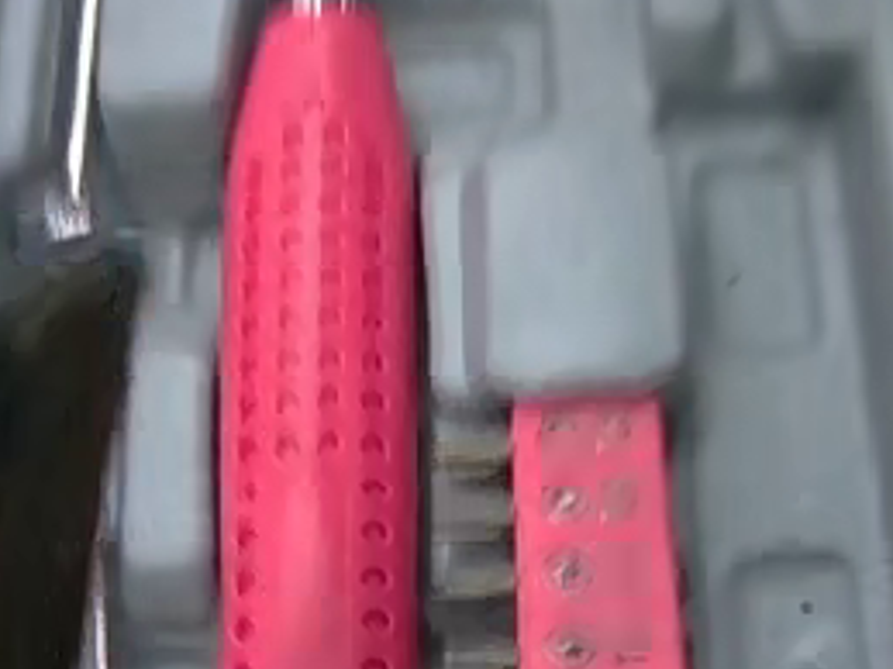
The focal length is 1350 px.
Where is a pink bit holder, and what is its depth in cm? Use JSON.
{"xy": [591, 632], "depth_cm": 13.6}
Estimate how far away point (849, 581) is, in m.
0.150
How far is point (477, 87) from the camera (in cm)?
17.3
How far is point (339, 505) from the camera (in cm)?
14.1
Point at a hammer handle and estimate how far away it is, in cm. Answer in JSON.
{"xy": [301, 460], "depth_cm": 14.2}
